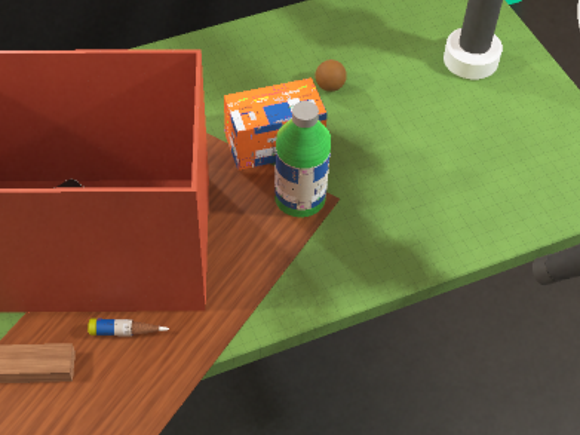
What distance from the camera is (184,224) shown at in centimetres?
100.0

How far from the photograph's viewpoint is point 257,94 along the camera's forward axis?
124.4cm

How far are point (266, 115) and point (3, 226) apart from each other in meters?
0.38

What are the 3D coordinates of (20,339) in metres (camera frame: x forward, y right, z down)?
(1.100, -0.308, 0.139)

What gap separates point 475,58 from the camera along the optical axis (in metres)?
1.35

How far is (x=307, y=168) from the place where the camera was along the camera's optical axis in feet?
3.76

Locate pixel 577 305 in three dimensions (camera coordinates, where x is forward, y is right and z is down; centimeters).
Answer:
(209.1, 61.4, 18.7)

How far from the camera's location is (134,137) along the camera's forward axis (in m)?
1.18

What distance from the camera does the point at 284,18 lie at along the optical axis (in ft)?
4.74

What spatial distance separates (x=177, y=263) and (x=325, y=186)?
239 millimetres

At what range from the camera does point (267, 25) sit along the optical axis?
143.4 centimetres

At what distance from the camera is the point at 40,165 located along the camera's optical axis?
3.989ft

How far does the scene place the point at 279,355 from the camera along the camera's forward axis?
1993 mm

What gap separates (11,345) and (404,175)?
53.4cm

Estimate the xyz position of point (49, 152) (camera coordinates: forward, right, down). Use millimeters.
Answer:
(1197, -296, -80)
